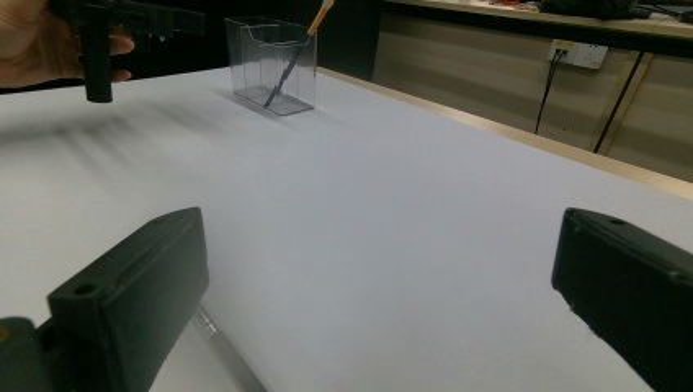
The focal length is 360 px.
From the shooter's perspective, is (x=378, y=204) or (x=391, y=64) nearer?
(x=378, y=204)

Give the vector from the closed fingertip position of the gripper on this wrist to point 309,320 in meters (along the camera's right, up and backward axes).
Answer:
(-0.029, -0.065, -0.088)

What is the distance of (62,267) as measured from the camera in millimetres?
225

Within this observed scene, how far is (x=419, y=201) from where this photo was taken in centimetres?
30.7

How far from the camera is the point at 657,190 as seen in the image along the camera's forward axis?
1.122 ft

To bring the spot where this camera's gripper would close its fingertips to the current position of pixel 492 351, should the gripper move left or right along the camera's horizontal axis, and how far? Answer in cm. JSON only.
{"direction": "right", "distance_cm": 6.9}

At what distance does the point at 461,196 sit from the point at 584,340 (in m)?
0.148

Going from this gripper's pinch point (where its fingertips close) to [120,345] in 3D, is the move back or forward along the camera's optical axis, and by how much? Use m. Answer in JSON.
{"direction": "back", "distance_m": 0.057}

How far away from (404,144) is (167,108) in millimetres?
310

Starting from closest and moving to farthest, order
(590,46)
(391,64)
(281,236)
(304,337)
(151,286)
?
(151,286) → (304,337) → (281,236) → (590,46) → (391,64)

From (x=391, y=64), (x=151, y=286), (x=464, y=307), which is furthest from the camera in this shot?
(x=391, y=64)

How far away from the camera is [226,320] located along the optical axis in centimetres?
19.8

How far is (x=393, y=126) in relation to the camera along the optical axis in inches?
17.73

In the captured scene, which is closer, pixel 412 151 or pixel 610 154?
pixel 412 151

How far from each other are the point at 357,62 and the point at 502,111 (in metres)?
0.664

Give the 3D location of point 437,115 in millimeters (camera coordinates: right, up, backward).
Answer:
(127, 111, -494)

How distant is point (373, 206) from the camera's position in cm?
29.8

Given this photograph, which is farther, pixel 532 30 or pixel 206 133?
pixel 532 30

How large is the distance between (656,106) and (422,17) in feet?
3.110

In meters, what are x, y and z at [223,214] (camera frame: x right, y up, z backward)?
(-0.097, -0.016, -0.279)

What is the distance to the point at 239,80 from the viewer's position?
1.629 ft

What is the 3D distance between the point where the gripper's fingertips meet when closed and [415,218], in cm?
18.1

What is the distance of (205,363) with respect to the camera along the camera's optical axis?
176 millimetres

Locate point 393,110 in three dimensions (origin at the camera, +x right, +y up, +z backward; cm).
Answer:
(6.7, 11.9, -50.0)

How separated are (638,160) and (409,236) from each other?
1.433 m

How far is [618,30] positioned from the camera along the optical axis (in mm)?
1096

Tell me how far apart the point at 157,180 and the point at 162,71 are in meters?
0.602
